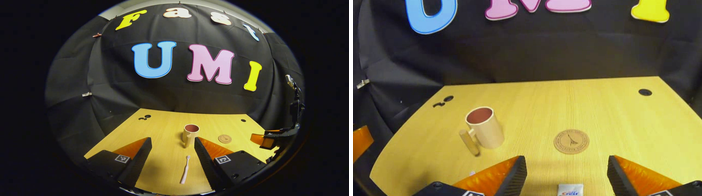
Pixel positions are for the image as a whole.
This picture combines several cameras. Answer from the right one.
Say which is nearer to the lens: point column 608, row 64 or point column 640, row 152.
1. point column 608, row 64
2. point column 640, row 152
2.
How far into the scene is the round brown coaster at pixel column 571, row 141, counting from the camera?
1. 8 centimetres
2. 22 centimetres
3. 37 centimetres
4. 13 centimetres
3.
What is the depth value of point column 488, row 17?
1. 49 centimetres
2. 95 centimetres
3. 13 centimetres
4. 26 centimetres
1.
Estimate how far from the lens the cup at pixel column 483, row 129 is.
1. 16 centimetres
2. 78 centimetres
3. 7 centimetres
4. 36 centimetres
4.
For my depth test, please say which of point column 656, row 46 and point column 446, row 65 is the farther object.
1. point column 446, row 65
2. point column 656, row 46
1.
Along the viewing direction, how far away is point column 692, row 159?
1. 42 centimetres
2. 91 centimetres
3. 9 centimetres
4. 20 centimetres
4.
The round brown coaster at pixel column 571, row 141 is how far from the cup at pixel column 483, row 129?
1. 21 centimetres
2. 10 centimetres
1.
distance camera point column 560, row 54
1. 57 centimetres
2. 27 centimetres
1.
